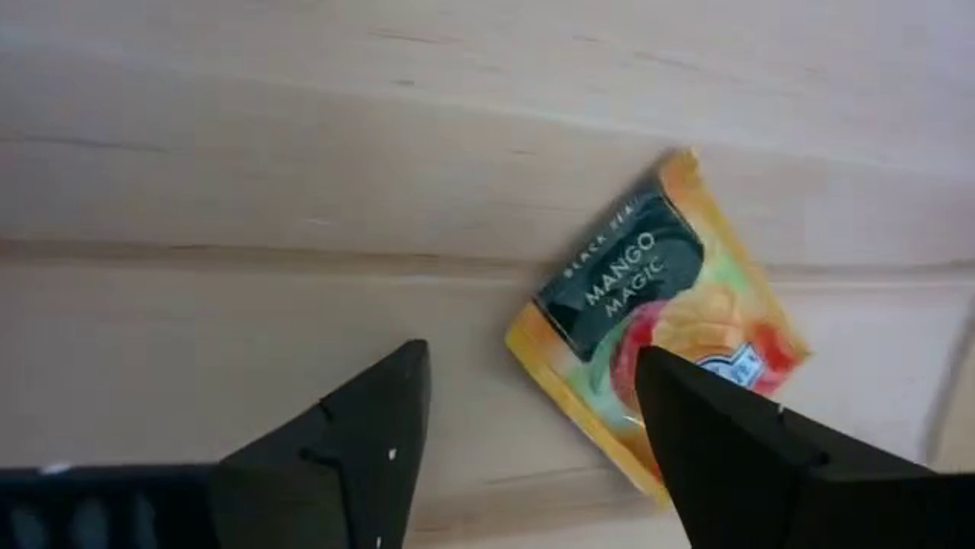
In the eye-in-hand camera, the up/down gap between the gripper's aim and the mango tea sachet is 0.008 m up.
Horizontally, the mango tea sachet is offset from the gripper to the right.
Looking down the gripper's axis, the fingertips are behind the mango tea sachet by 0.012 m.
